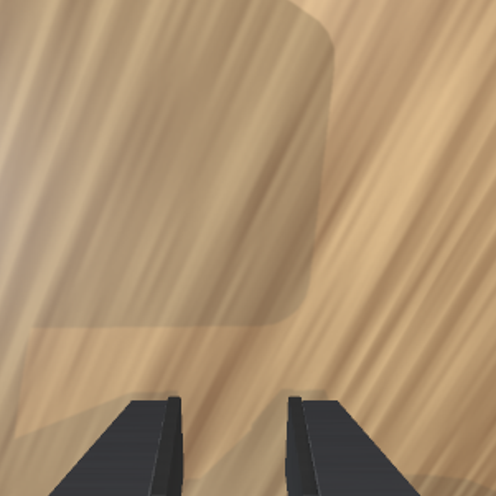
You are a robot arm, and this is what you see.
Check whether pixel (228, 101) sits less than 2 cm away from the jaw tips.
No.
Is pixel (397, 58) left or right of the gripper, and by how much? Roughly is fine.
About 2 cm to the right.
